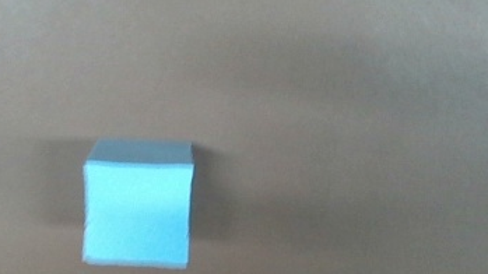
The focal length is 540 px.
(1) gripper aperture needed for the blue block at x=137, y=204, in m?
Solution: 0.058 metres
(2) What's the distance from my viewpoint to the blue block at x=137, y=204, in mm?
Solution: 295 millimetres
